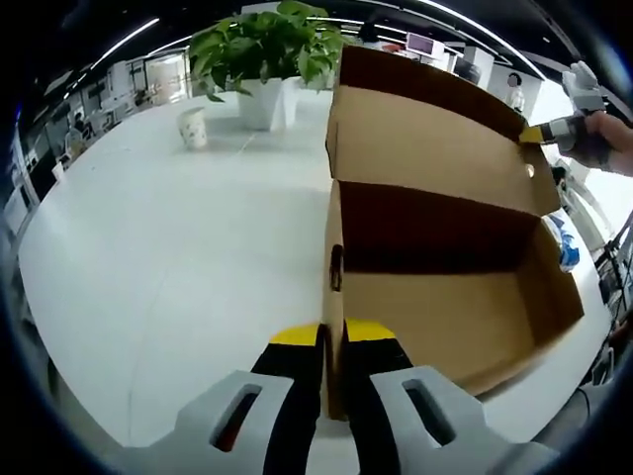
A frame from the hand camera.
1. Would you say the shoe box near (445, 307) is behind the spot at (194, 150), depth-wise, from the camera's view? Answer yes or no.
no
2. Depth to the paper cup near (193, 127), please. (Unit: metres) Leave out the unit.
0.327
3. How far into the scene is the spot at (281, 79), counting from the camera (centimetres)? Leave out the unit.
33.2
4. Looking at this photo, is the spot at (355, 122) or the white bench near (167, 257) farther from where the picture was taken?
white bench near (167, 257)
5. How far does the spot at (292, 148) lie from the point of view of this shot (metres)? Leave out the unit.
0.372
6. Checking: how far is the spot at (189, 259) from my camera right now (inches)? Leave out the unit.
7.7
